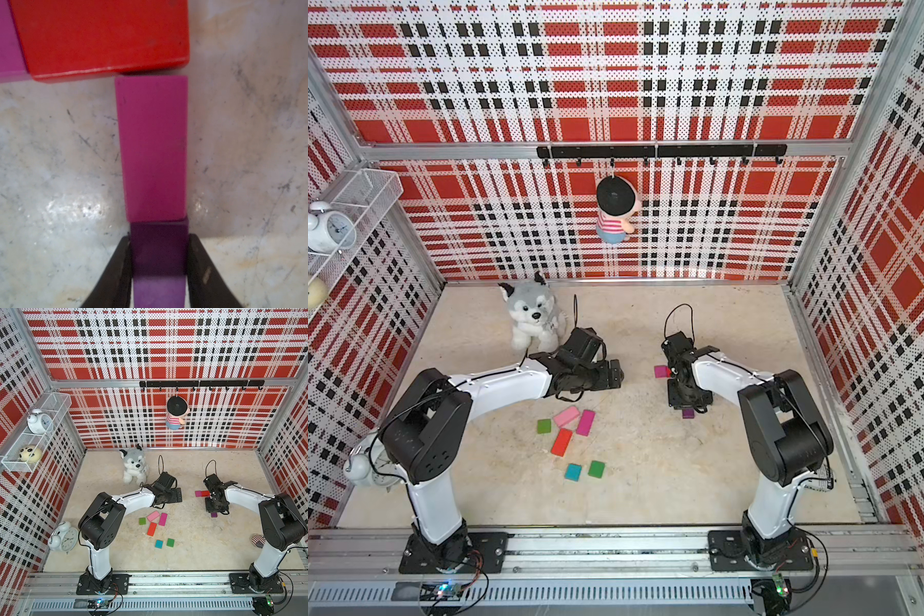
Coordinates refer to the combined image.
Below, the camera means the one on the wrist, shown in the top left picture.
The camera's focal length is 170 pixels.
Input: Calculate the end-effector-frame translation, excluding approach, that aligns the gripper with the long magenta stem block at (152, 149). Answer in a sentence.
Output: The alignment correction needed for the long magenta stem block at (152, 149) in the tool frame is 0.2 cm left and 5.5 cm up.
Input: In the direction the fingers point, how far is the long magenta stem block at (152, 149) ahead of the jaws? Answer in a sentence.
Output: The approach depth from the fingertips to the long magenta stem block at (152, 149) is about 0.6 cm.
